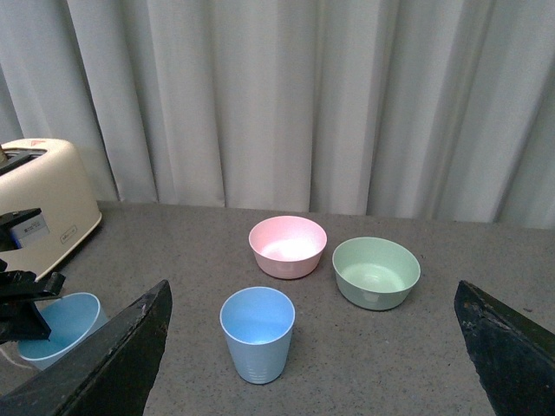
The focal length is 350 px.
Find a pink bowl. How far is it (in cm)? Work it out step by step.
Pixel: (288, 243)
Edges: (251, 247), (323, 247)
Span in the image = 323 − 251 = 72 px
Physical span ≈ 11.3 cm
Depth = focal length × physical span / span in the image = 350 × 11.3 / 72 = 54.9 cm
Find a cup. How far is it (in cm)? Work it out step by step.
Pixel: (257, 315)
Edges: (257, 287), (257, 383)
Span in the image = 383 − 287 = 96 px
Physical span ≈ 10.0 cm
Depth = focal length × physical span / span in the image = 350 × 10.0 / 96 = 36.5 cm
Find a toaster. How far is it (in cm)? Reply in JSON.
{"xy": [48, 207], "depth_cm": 50.9}
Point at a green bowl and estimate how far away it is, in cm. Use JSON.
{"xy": [376, 270], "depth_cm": 52.8}
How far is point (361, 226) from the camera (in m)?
0.644
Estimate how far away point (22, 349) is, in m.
0.330
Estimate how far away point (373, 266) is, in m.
0.533
